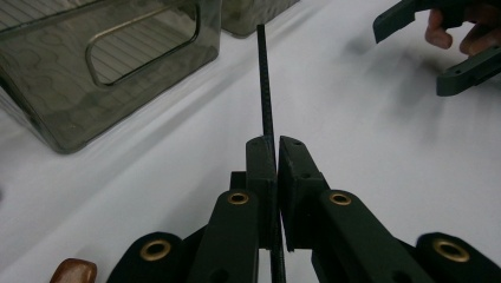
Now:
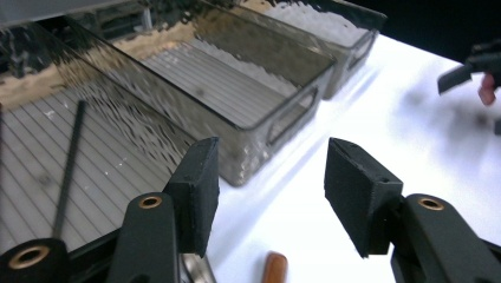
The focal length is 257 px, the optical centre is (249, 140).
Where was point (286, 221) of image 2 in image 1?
[133, 202]
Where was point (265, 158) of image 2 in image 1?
[114, 110]
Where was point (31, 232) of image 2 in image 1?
out of view
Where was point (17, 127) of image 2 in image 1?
out of view
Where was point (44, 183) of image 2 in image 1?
out of view
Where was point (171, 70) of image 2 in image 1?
out of view
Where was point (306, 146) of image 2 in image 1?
[196, 95]
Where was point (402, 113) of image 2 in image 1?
[338, 56]
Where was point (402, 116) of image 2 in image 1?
[337, 59]
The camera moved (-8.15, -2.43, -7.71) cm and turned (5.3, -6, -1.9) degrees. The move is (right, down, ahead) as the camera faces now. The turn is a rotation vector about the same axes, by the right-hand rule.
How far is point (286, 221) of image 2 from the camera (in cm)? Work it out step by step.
Same point in image 1: (133, 202)
Lens distortion: small
Without the rotation = (133, 202) rotated by (-5.3, 6, 1.9) degrees = (159, 221)
Parallax in x = 159 − 286 = -127 px
Pixels from centre = 159 − 249 = -90 px
Depth = (focal length × move right − pixels from centre × move ahead) ÷ parallax = (257 × (-8.15) − (-90) × (-7.71)) ÷ (-127) = (-2094.55 − 693.9) ÷ (-127) = -2788.45 ÷ (-127) = 22.0 cm
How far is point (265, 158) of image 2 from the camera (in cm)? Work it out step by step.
Same point in image 1: (114, 110)
Lens distortion: small
Without the rotation = (114, 110) rotated by (-5.3, 6, 1.9) degrees = (148, 131)
Parallax in x = 148 − 265 = -117 px
Pixels from centre = 148 − 249 = -101 px
Depth = (focal length × move right − pixels from centre × move ahead) ÷ parallax = (257 × (-8.15) − (-101) × (-7.71)) ÷ (-117) = (-2094.55 − 778.71) ÷ (-117) = -2873.26 ÷ (-117) = 24.6 cm
